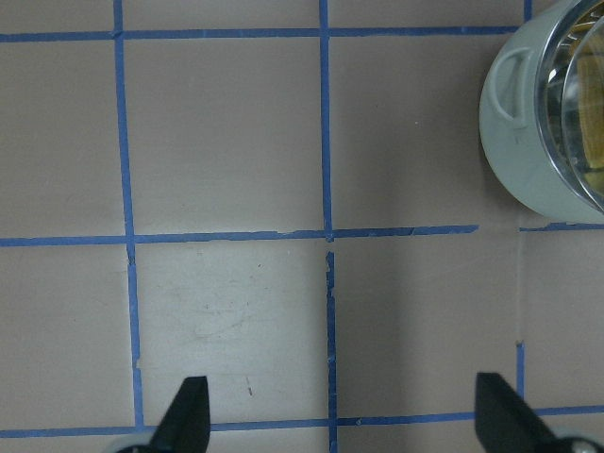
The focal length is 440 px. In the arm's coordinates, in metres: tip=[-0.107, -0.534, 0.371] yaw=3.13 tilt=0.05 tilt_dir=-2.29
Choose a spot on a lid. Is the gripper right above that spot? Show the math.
Lid: pixel (583, 82)
Where the gripper would land: (305, 254)
Offset right in the image ≈ 0.245 m
Offset up in the image ≈ 0.170 m
Image right, in the arm's axes = (cos(yaw), sin(yaw)) = (cos(3.13), sin(3.13)) = (-1.000, 0.012)
Image up, in the arm's axes = (-sin(yaw), cos(yaw)) = (-0.012, -1.000)
Move = offset right × image right + offset up × image up = 0.245 × (-1.000, 0.012) + 0.170 × (-0.012, -1.000) = (-0.247, -0.167) m
Goal = tip + move = (-0.107, -0.534) + (-0.247, -0.167) = (-0.354, -0.701) m
Distance to move = √((-0.247)² + (-0.167)²) = 0.298 m
Lined up (within 0.02 m)? 0.298 ≥ 0.02, so no
